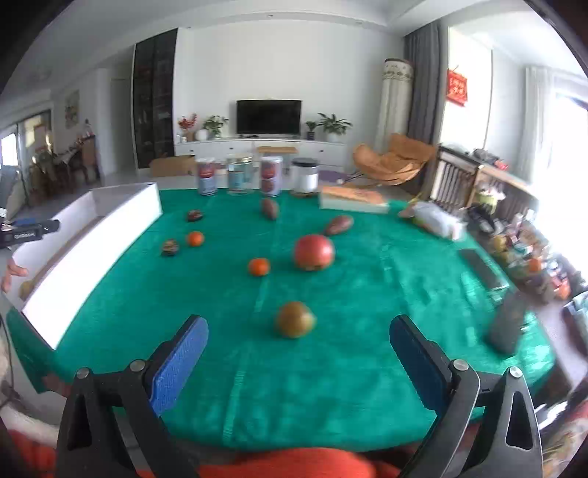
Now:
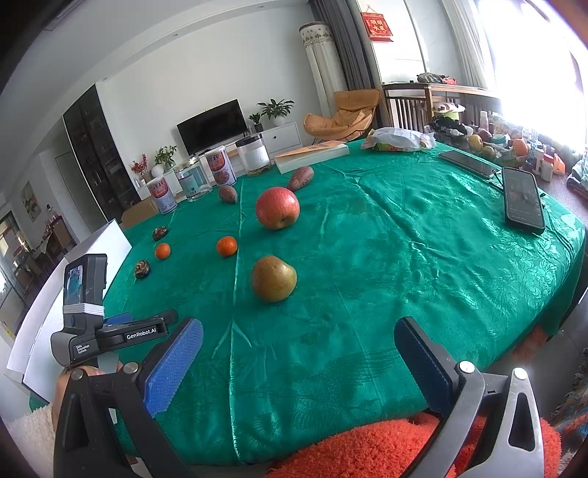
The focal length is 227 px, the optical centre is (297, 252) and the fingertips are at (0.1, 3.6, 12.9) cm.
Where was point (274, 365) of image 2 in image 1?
[274, 385]
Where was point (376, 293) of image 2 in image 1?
[365, 360]
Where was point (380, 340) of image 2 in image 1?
[354, 394]
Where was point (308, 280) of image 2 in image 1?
[319, 328]
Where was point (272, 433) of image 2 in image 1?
[258, 434]
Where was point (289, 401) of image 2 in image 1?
[278, 415]
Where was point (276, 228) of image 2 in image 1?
[305, 269]
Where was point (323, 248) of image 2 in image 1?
[338, 304]
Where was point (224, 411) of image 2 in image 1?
[224, 407]
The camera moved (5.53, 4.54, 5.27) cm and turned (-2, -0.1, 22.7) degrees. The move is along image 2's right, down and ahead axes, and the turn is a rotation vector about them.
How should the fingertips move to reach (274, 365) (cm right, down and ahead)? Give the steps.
In image 1: (274, 385)
Lens distortion: too large to triangulate
Depth: about 18.6 cm
Right of the camera: about -2.1 cm
Down from the camera: about 10.1 cm
From the fingertips = (right, down, depth) - fingertips = (-2.1, 10.1, 18.6) - (0.1, 3.6, 12.9) = (-2.2, 6.5, 5.7) cm
Between the fingers? no
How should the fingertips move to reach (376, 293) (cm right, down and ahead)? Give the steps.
In image 1: (365, 360)
Lens distortion: too large to triangulate
Depth: about 21.8 cm
Right of the camera: about 8.1 cm
Down from the camera: about 4.2 cm
From the fingertips = (right, down, depth) - fingertips = (8.1, 4.2, 21.8) - (0.1, 3.6, 12.9) = (8.0, 0.6, 8.9) cm
Between the fingers? no
